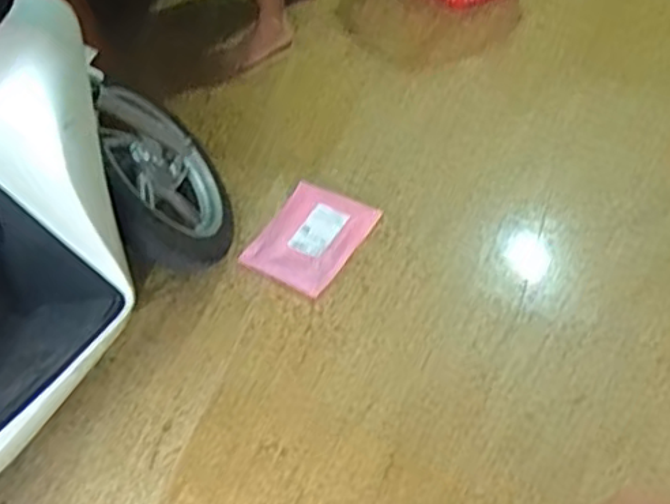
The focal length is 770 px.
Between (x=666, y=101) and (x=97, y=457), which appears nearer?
(x=97, y=457)

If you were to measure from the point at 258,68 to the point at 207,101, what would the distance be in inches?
7.22

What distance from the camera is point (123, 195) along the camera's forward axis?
170.4 centimetres

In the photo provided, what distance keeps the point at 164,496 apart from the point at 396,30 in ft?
5.012

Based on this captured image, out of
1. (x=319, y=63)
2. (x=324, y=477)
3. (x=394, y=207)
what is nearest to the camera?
(x=324, y=477)

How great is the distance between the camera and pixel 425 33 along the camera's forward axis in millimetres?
2362

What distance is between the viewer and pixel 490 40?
2.299m

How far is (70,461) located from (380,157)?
108.7cm

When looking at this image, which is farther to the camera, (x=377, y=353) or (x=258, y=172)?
(x=258, y=172)

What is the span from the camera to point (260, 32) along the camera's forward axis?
234.6 cm

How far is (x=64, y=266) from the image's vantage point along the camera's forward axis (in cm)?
157.2

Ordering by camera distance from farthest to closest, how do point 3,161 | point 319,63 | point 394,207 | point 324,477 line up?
point 319,63 > point 394,207 > point 324,477 > point 3,161

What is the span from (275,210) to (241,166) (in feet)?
0.592

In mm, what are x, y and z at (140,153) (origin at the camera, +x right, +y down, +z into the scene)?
(-449, -228, 1776)

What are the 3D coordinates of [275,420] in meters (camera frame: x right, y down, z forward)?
(-0.129, 0.365, 1.690)

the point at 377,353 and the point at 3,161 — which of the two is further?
the point at 377,353

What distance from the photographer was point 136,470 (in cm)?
166.0

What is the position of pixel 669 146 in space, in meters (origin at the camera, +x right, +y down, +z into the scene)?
(0.852, -0.269, 1.975)

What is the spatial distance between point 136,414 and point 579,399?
0.963 meters

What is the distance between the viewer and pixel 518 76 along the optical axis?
86.44 inches

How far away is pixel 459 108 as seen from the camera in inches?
85.98

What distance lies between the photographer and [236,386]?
1746 millimetres

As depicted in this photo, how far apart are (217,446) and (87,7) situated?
110.7 cm
